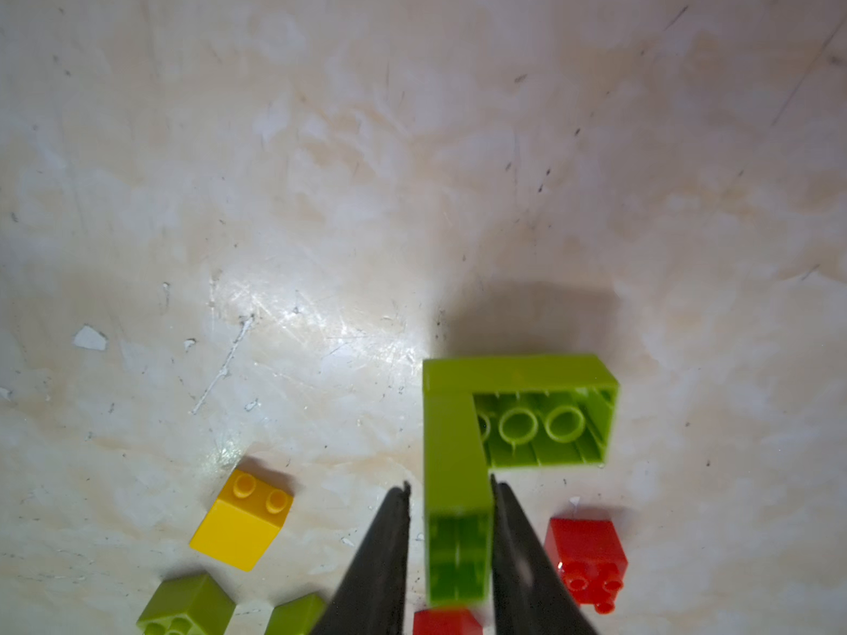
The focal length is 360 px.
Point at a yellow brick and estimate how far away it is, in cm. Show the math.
Location: (241, 525)
Edge pixels: (220, 560), (267, 483)
Apparent size = √((267 − 220)² + (560 − 483)²) = 90 px
Physical size ≈ 4.2 cm
Distance = focal length × physical size ÷ apparent size = 360 × 4.2 ÷ 90 = 16.8 cm
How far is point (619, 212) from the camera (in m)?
0.123
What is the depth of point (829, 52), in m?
0.104
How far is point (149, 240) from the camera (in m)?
0.130
